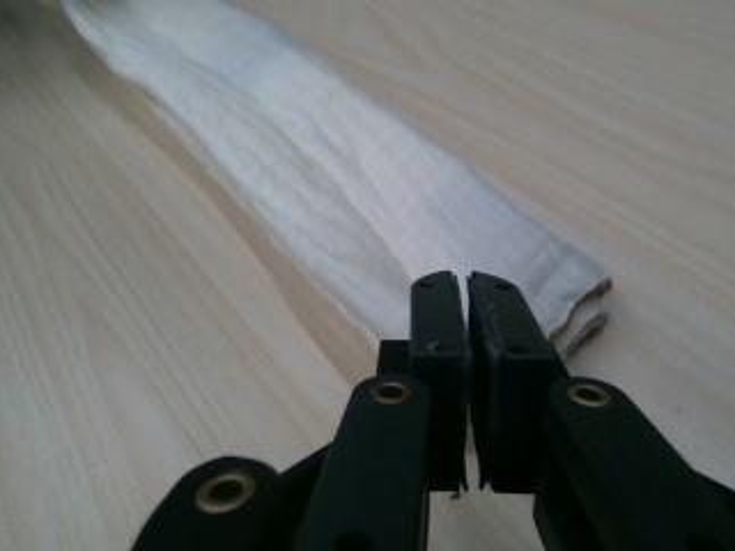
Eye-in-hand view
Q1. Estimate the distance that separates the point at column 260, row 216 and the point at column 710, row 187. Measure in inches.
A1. about 6.3 inches

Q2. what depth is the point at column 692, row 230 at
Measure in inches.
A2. about 6.1 inches

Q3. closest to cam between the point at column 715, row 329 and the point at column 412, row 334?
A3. the point at column 412, row 334

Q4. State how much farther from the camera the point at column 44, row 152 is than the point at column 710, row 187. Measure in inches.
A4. about 3.0 inches

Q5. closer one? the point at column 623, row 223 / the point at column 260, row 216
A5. the point at column 623, row 223

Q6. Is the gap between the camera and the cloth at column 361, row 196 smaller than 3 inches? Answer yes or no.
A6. no

